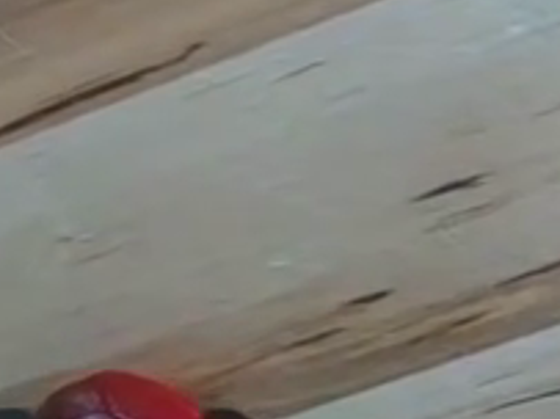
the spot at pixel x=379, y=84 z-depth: 9.7 cm
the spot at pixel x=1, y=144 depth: 8.9 cm
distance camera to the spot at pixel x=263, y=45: 9.2 cm
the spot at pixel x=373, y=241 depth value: 10.3 cm
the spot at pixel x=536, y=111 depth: 10.2 cm
